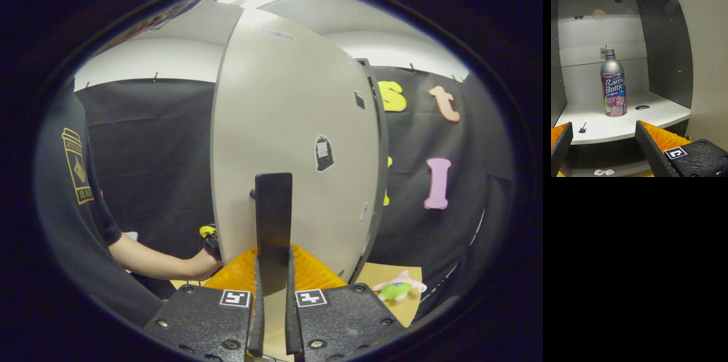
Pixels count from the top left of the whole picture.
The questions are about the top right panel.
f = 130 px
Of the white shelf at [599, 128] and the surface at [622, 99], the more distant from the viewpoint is the surface at [622, 99].
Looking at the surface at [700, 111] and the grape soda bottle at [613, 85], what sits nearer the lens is the surface at [700, 111].
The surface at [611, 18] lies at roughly 0.421 metres from the camera.
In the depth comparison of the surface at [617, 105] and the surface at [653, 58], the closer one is the surface at [617, 105].
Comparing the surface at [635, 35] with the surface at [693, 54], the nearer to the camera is the surface at [693, 54].
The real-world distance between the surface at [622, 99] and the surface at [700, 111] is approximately 0.199 metres.
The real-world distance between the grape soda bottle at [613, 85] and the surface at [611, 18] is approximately 0.338 metres.
